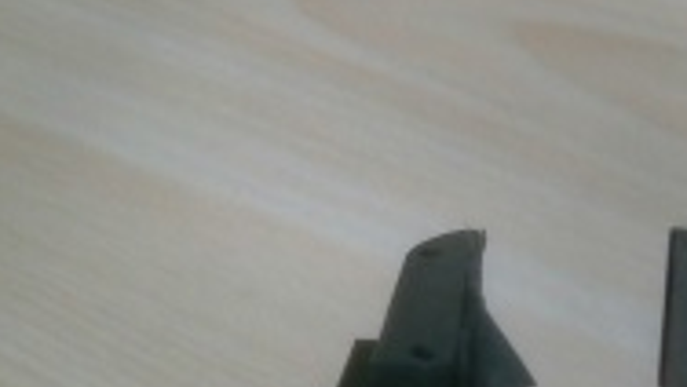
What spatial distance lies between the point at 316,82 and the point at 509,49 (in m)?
0.048

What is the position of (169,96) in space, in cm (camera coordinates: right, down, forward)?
(-4.2, -2.4, 21.3)

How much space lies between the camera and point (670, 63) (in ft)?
0.563

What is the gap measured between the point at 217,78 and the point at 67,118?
0.040 m

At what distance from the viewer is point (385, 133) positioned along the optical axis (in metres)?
0.187

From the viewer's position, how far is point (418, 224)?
173 mm

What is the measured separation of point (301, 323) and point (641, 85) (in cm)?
9.1

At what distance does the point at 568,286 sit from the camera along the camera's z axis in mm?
155

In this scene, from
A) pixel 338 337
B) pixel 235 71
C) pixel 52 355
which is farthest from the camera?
pixel 235 71

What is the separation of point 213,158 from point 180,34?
4.2 centimetres

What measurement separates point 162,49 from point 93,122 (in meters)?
0.026

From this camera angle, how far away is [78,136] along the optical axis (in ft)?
0.710

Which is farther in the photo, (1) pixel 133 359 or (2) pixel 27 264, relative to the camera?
(2) pixel 27 264

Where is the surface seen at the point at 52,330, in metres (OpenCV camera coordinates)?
(-0.063, 0.031, 0.190)

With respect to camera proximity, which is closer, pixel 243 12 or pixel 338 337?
pixel 338 337

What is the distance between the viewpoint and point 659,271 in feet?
0.491

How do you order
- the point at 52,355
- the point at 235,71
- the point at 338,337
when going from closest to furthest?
the point at 338,337 < the point at 52,355 < the point at 235,71

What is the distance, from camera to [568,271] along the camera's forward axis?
0.156 m

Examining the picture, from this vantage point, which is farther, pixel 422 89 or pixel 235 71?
pixel 235 71

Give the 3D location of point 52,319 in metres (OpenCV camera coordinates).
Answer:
(-0.063, 0.029, 0.192)

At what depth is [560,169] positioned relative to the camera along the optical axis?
168 mm

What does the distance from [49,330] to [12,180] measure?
0.045 metres

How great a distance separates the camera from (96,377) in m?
0.181
